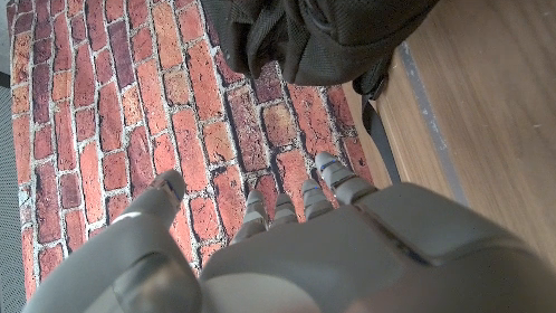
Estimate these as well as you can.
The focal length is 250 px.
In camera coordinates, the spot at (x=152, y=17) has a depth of 63.4 centimeters.
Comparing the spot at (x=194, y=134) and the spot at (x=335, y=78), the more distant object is the spot at (x=194, y=134).
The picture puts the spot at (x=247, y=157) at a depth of 52.1 centimeters.
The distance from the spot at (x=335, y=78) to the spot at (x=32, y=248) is 77.7 centimeters.
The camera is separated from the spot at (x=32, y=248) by 52.8 centimeters.
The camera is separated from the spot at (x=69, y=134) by 59.3 centimeters.
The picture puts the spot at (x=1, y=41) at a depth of 103.6 centimeters.
